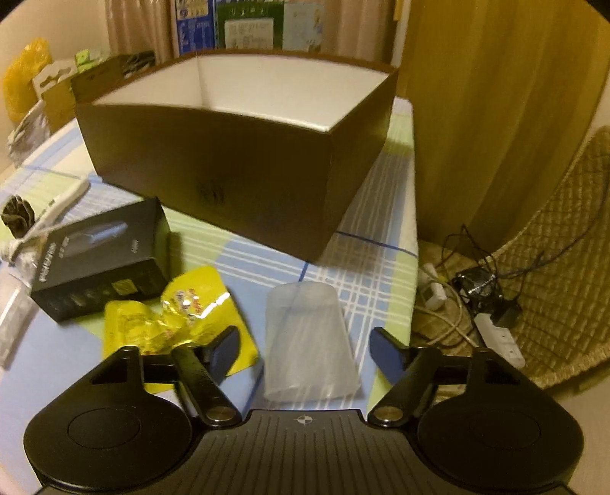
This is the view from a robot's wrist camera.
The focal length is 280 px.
Would pixel column 425, row 142 be farther from the viewpoint than pixel column 358, row 105?

Yep.

Judging from the image, how far is pixel column 215, row 26 from pixel column 324, row 337, in centimeters?

54.1 cm.

What's the distance from my viewpoint to pixel column 259, row 147, in centimeters?

17.2 cm.

How far is pixel column 192, row 277 from where the picture was taken, in centimeters?

19.6 cm.

